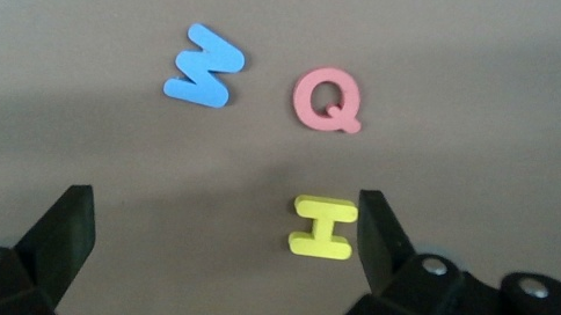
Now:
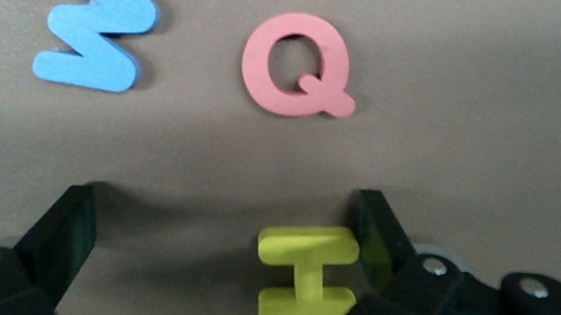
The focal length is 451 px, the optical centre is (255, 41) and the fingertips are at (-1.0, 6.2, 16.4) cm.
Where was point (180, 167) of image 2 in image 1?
[249, 155]
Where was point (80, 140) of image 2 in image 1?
[187, 135]
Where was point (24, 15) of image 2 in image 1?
[160, 55]
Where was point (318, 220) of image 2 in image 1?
[332, 194]
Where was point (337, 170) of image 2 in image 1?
[347, 164]
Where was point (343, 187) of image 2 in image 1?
[350, 174]
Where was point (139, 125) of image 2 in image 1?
[226, 128]
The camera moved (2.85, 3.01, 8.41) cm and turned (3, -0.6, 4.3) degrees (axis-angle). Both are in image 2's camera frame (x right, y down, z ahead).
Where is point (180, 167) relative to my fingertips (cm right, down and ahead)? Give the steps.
In image 1: (249, 155)
Lens distortion: small
With the camera's turn undone = (249, 155) rotated by (-3, 0.6, -4.3) degrees = (263, 180)
Disparity in x = 263 - 180 = 83 px
Pixels from centre = 263 - 255 = 8 px
Depth = (focal length * move right - pixels from centre * move ahead) / disparity = (451 * 2.85 - 8 * 8.41) / 83 = (1285.35 - 67.28) / 83 = 1218.07 / 83 = 14.7 cm
Right of the camera = (x - centre x) * depth / focal length = (180 - 255) * 14.7 / 451 = -2.4 cm
Down from the camera = (y - centre y) * depth / focal length = (167 - 41) * 14.7 / 451 = 4.1 cm
Offset = (right, down, depth) - fingertips = (-2.4, 4.1, 14.7) - (-1.0, 6.2, 16.4) = (-1.4, -2.1, -1.7) cm
Would the fingertips close on that exact spot? no
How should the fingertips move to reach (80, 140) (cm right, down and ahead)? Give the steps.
In image 1: (187, 135)
Lens distortion: small
With the camera's turn undone = (187, 135) rotated by (-3, 0.6, -4.3) degrees = (199, 164)
Disparity in x = 199 - 80 = 119 px
Pixels from centre = 199 - 255 = -56 px
Depth = (focal length * move right - pixels from centre * move ahead) / disparity = (451 * 2.85 - (-56) * 8.41) / 119 = (1285.35 - (-470.96)) / 119 = 1756.31 / 119 = 14.8 cm
Right of the camera = (x - centre x) * depth / focal length = (80 - 255) * 14.8 / 451 = -5.7 cm
Down from the camera = (y - centre y) * depth / focal length = (140 - 41) * 14.8 / 451 = 3.2 cm
Offset = (right, down, depth) - fingertips = (-5.7, 3.2, 14.8) - (-1.0, 6.2, 16.4) = (-4.7, -3.0, -1.6) cm
Would the fingertips close on that exact spot? no
